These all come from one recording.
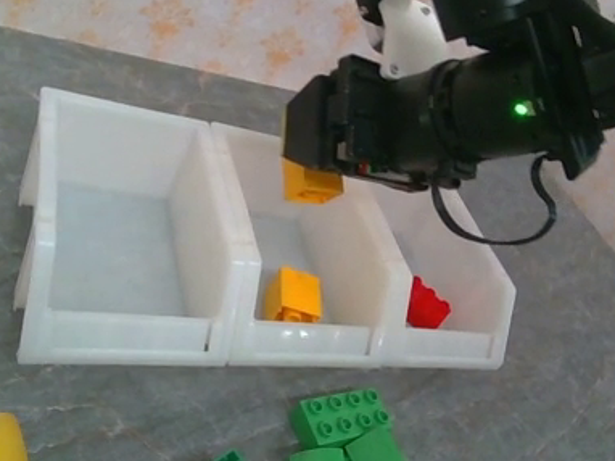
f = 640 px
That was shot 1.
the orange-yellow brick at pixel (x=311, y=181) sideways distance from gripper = left 0.5 in
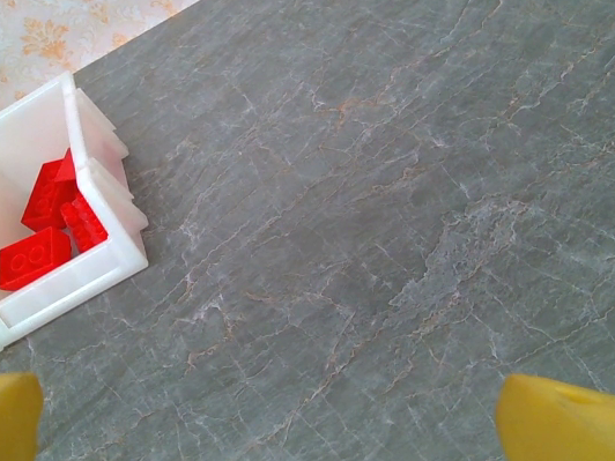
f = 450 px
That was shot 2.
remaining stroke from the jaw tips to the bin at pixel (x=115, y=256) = 7.6 in
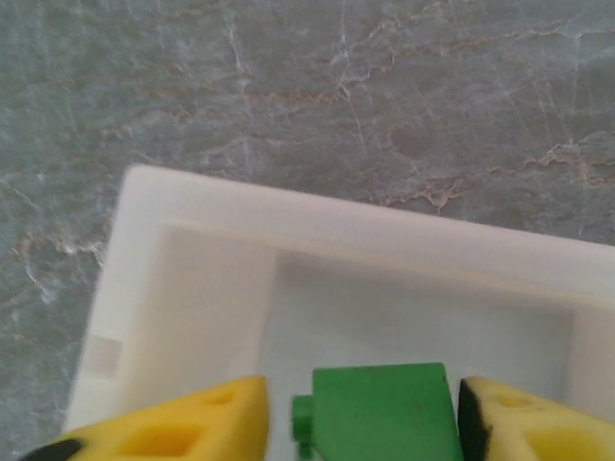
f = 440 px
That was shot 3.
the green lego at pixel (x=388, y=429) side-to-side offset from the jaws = right 0.2 in
